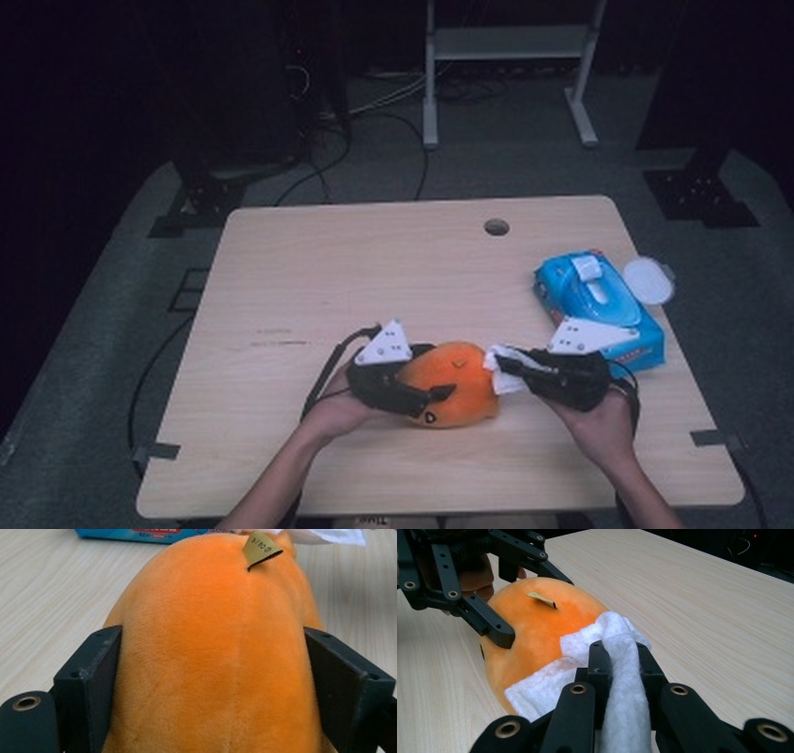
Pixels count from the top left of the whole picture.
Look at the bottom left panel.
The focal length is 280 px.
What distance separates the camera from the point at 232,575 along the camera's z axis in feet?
0.276

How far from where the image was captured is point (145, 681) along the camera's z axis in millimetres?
76

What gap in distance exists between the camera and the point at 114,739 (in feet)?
0.253

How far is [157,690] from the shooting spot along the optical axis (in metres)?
0.074

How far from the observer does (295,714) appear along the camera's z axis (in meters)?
0.075

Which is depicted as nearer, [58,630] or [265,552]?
[265,552]

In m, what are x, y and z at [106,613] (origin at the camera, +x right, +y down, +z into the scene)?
(-0.080, -0.024, 0.240)

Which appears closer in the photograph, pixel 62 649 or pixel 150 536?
pixel 62 649

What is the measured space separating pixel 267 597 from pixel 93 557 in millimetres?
261

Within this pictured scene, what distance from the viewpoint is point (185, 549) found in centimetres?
9.5

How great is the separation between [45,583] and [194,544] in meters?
0.223

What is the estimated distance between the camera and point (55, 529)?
1.075ft

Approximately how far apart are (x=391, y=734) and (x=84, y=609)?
231 millimetres

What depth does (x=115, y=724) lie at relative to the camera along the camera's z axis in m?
0.078

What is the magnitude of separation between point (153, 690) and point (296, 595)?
0.189 feet

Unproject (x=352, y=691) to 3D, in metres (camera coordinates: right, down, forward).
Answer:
(0.038, 0.012, 0.072)

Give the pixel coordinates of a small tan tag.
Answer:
(262, 549)

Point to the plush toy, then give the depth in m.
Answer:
(214, 666), 0.073 m

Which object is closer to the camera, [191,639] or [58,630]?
[191,639]
